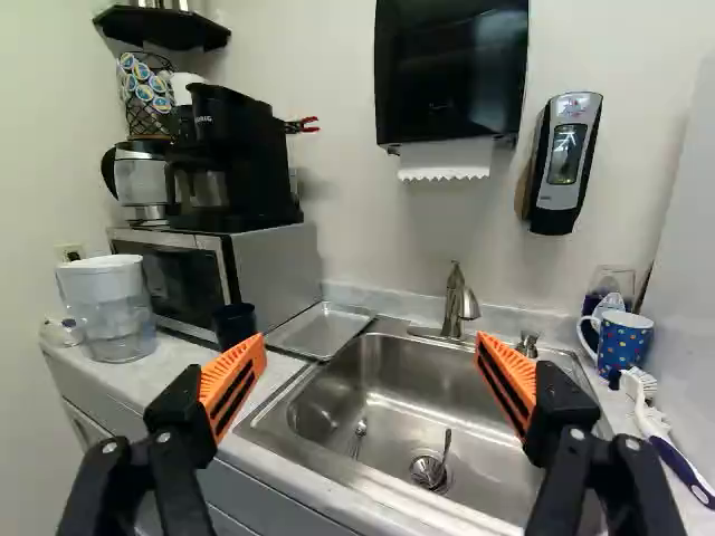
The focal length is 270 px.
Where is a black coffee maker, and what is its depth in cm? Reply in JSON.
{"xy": [227, 161], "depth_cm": 72.1}
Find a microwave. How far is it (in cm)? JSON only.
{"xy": [269, 268], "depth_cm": 74.4}
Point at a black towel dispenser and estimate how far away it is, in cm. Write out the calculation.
Pixel: (450, 56)
Endpoints: (374, 73), (524, 73)
Size in the image = 524 - 374 = 150 px
Physical size ≈ 29.3 cm
Distance = focal length × physical size / size in the image = 270 × 29.3 / 150 = 52.7 cm
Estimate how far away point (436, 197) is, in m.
0.802
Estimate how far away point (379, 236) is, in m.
0.911
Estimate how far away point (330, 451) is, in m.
0.450
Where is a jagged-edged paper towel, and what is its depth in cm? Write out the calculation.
Pixel: (453, 159)
Endpoints: (400, 160), (490, 158)
Size in the image = √((490 - 400)² + (160 - 158)²) = 90 px
Physical size ≈ 19.8 cm
Distance = focal length × physical size / size in the image = 270 × 19.8 / 90 = 59.4 cm
